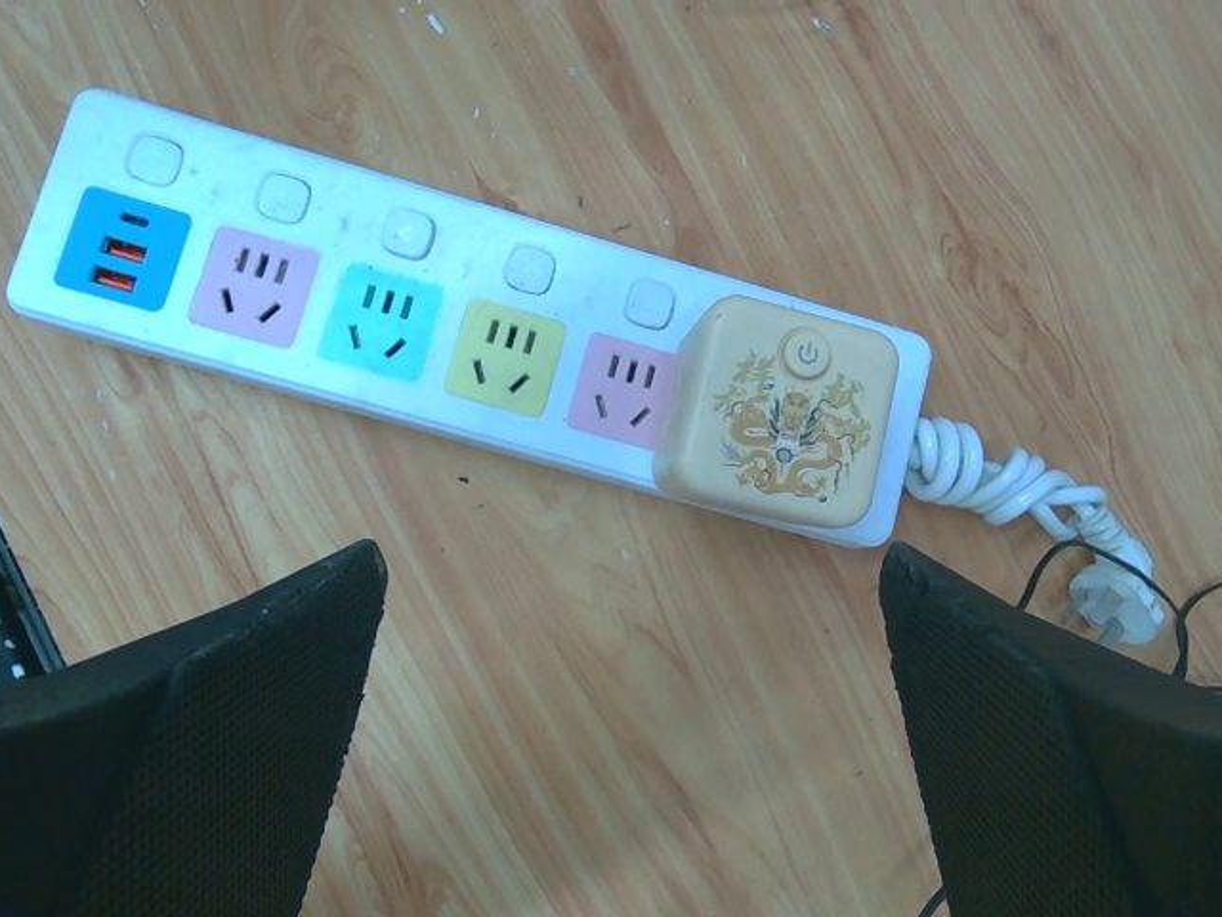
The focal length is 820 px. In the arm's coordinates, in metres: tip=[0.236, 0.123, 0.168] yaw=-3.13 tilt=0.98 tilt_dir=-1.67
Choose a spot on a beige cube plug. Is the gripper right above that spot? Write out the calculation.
Beige cube plug: at (785, 373)
Where the gripper would land: (577, 552)
Error right in the image: about 0.051 m
Error up in the image: about 0.049 m
Image right, in the arm's axes = (cos(yaw), sin(yaw)) = (cos(-3.13), sin(-3.13)) = (-1.000, -0.012)
Image up, in the arm's axes = (-sin(yaw), cos(yaw)) = (0.012, -1.000)
Move = error right * image right + error up * image up = 0.051 * (-1.000, -0.012) + 0.049 * (0.012, -1.000) = (-0.050, -0.050) m
Target = tip + move = (0.236, 0.123) + (-0.050, -0.050) = (0.186, 0.073) m
Distance to move = sqrt((-0.050)^2 + (-0.050)^2) = 0.071 m
Lined up (within 0.02 m)? 0.071 >= 0.02, so no
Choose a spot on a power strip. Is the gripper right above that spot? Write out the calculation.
Power strip: at (228, 253)
Where the gripper would land: (577, 552)
Error right in the image: about -0.116 m
Error up in the image: about 0.095 m
Image right, in the arm's axes = (cos(yaw), sin(yaw)) = (cos(-3.13), sin(-3.13)) = (-1.000, -0.012)
Image up, in the arm's axes = (-sin(yaw), cos(yaw)) = (0.012, -1.000)
Move = error right * image right + error up * image up = -0.116 * (-1.000, -0.012) + 0.095 * (0.012, -1.000) = (0.117, -0.094) m
Target = tip + move = (0.236, 0.123) + (0.117, -0.094) = (0.353, 0.029) m
Distance to move = sqrt(0.117^2 + (-0.094)^2) = 0.150 m
Lined up (within 0.02 m)? 0.150 >= 0.02, so no
